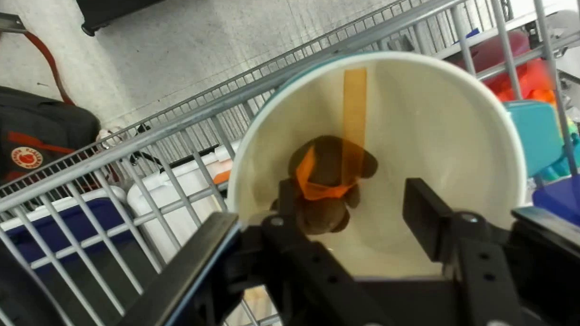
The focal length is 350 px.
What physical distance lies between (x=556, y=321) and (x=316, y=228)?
107 mm

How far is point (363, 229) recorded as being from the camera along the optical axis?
0.200 metres

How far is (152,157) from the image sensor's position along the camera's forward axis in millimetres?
945

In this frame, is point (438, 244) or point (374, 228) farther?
point (374, 228)

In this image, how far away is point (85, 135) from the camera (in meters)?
0.932

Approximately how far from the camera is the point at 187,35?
87.3cm

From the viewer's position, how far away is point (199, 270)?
95 millimetres

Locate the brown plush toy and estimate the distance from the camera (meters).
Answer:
[328,171], 0.194 meters

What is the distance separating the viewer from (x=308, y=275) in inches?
3.44

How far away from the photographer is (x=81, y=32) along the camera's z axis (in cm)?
87.4

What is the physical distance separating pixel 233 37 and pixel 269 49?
9.2 centimetres

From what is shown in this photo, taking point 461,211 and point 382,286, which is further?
point 461,211

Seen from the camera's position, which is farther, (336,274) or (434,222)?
(434,222)

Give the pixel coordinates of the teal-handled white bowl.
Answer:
[463, 126]

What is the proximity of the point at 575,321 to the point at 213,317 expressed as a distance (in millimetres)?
104

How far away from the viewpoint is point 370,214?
7.87 inches

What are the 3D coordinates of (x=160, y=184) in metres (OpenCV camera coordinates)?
(-0.258, 0.044, 0.700)

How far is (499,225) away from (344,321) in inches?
4.50

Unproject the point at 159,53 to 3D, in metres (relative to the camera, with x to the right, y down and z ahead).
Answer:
(-0.329, -0.278, 0.887)
